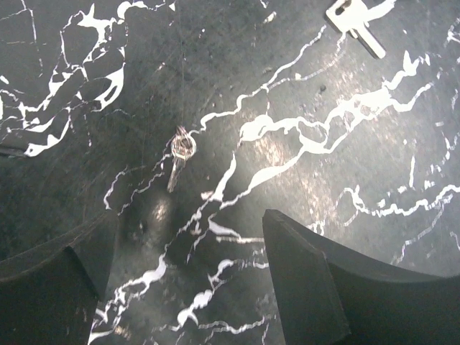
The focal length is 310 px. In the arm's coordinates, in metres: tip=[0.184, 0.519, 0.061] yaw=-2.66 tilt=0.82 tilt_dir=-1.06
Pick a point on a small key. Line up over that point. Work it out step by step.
Small key: at (180, 154)
Where the gripper would land: (183, 200)
Error right in the picture ≈ -0.001 m
Error up in the picture ≈ 0.028 m
Picture right, in the arm's axes = (cos(yaw), sin(yaw)) = (cos(-2.66), sin(-2.66)) = (-0.886, -0.463)
Picture up, in the arm's axes = (-sin(yaw), cos(yaw)) = (0.463, -0.886)
Move = error right × picture right + error up × picture up = -0.001 × (-0.886, -0.463) + 0.028 × (0.463, -0.886) = (0.014, -0.024) m
Goal = tip + move = (0.184, 0.519) + (0.014, -0.024) = (0.198, 0.495) m
Length of the move = √(0.014² + (-0.024)²) = 0.028 m
Lined up before the move (within 0.02 m)? 0.028 ≥ 0.02, so no
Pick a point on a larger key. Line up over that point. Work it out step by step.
Larger key: at (355, 20)
Where the gripper would land: (183, 200)
Error right in the picture ≈ 0.099 m
Error up in the picture ≈ 0.104 m
Picture right, in the arm's axes = (cos(yaw), sin(yaw)) = (cos(-2.66), sin(-2.66)) = (-0.886, -0.463)
Picture up, in the arm's axes = (-sin(yaw), cos(yaw)) = (0.463, -0.886)
Move = error right × picture right + error up × picture up = 0.099 × (-0.886, -0.463) + 0.104 × (0.463, -0.886) = (-0.040, -0.138) m
Goal = tip + move = (0.184, 0.519) + (-0.040, -0.138) = (0.144, 0.381) m
Length of the move = √((-0.040)² + (-0.138)²) = 0.144 m
Lined up before the move (within 0.02 m)? 0.144 ≥ 0.02, so no
